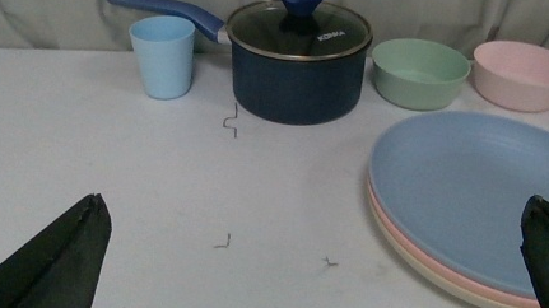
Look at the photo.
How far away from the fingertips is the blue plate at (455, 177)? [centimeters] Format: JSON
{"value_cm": 43.3}
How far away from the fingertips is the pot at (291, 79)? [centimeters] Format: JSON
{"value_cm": 44.4}
